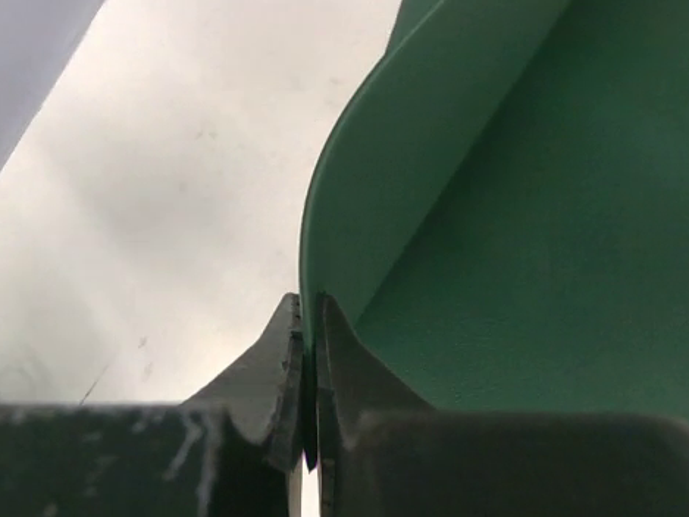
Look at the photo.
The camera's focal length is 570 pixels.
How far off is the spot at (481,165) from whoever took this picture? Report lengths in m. 0.263 m.
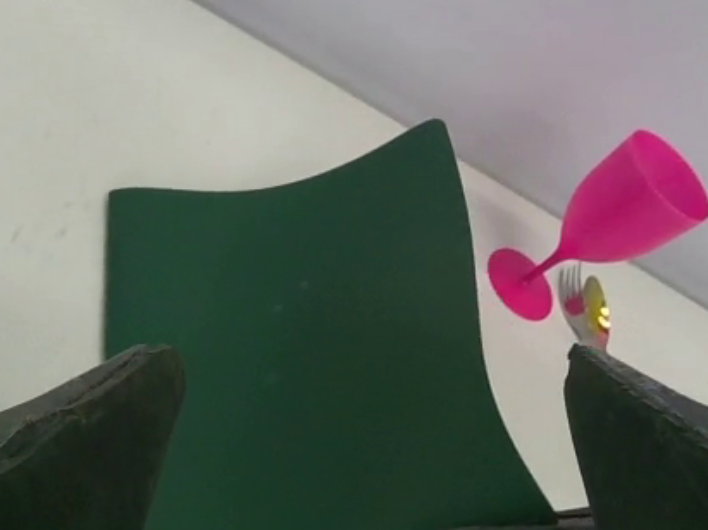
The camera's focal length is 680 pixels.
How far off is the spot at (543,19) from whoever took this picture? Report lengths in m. 0.563 m.
